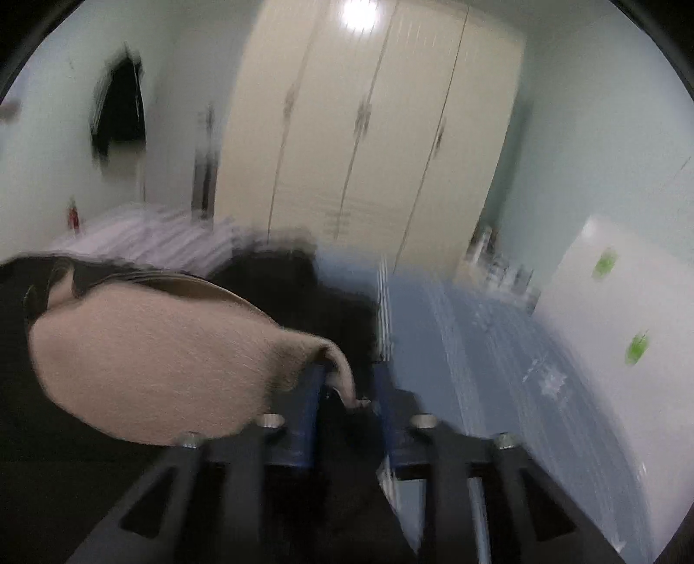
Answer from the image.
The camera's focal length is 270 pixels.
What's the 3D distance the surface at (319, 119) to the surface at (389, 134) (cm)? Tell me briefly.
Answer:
Roughly 38.2 cm.
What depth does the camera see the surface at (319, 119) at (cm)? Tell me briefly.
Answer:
About 118.5 cm from the camera.
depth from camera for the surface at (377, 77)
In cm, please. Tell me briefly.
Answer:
Around 103.2 cm.
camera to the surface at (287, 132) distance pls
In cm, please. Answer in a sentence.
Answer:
The surface at (287, 132) sits about 122.9 cm away.
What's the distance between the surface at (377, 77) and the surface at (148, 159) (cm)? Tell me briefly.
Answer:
Around 228.4 cm.
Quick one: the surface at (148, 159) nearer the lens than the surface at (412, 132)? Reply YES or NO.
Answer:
NO.
